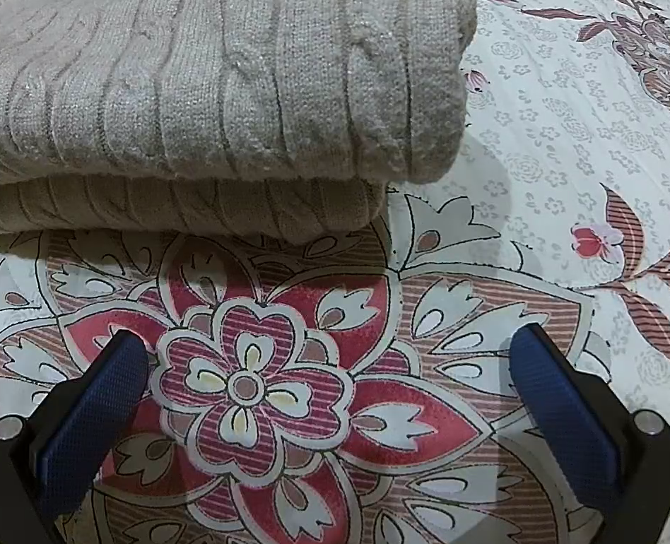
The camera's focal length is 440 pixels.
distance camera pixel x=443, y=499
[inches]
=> Roughly 3.4 inches from the viewpoint.
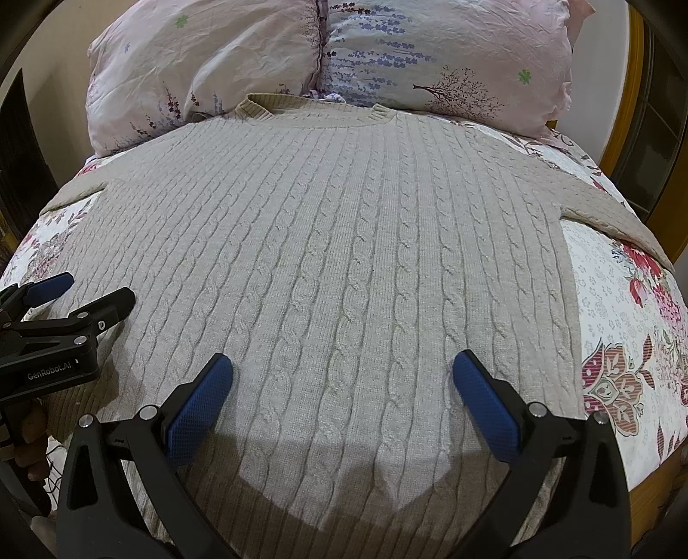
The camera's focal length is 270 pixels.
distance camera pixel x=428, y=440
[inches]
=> Roughly 3.6 inches from the viewpoint.
